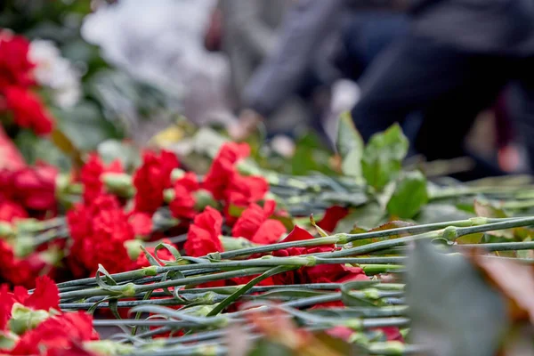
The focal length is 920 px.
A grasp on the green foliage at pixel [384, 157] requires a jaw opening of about 39 millimetres.
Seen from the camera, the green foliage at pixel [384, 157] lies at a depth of 920 millimetres.
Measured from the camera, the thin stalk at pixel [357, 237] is 689 millimetres away.
